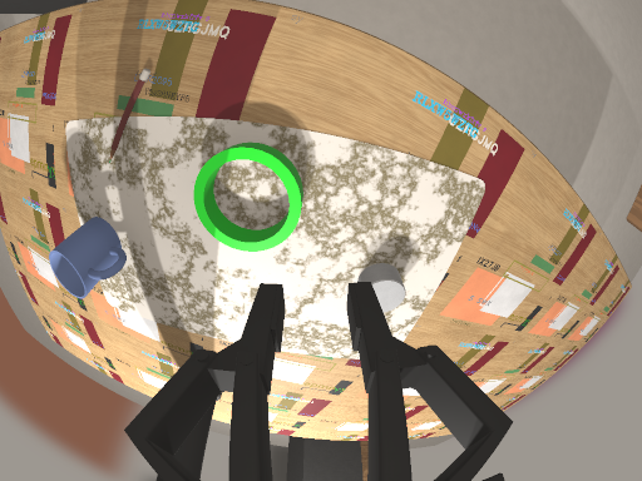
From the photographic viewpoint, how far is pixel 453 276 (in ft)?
0.905

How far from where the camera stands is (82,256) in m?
0.187

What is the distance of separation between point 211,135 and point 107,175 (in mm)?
146

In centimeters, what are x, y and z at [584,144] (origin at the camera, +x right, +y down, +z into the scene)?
(154.8, -56.3, 81.7)

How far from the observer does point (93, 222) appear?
0.725 ft

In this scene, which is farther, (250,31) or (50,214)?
(50,214)

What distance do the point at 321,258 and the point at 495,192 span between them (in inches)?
7.91

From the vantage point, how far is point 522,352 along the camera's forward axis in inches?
15.78

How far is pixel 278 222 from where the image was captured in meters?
0.239

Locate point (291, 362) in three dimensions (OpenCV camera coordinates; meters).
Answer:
(-0.047, 0.193, 0.366)

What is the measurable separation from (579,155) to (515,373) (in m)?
1.369

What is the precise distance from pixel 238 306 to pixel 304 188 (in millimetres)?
174

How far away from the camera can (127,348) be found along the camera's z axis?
387 millimetres

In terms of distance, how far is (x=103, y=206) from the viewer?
0.224m

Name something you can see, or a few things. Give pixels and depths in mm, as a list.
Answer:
- mug (88, 257): 195 mm
- cylinder (385, 284): 242 mm
- pencil (128, 110): 168 mm

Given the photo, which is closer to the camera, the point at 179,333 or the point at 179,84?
the point at 179,84

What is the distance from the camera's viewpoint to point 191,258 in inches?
10.31

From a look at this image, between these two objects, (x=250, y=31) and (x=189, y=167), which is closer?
(x=250, y=31)
